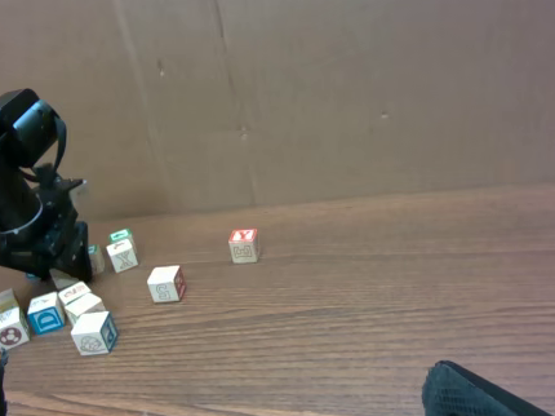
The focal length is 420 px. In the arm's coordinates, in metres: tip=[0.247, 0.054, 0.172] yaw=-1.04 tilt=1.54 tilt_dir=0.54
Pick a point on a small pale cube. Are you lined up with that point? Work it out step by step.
Small pale cube: at (94, 333)
Going straight down, the gripper lands: below the image
Gap right in the image ~ -0.161 m
Gap up in the image ~ 0.238 m
Image right, in the arm's axes = (cos(yaw), sin(yaw)) = (cos(-1.04), sin(-1.04)) = (0.506, -0.862)
Image up, in the arm's axes = (-sin(yaw), cos(yaw)) = (0.862, 0.506)
Move = gap right * image right + gap up * image up = -0.161 * (0.506, -0.862) + 0.238 * (0.862, 0.506) = (0.124, 0.259) m
New position = tip + move = (0.247, 0.054) + (0.124, 0.259) = (0.371, 0.313) m
Distance to move = sqrt(0.124**2 + 0.259**2) = 0.287 m
Lined up (within 0.02 m)? 0.287 >= 0.02, so no
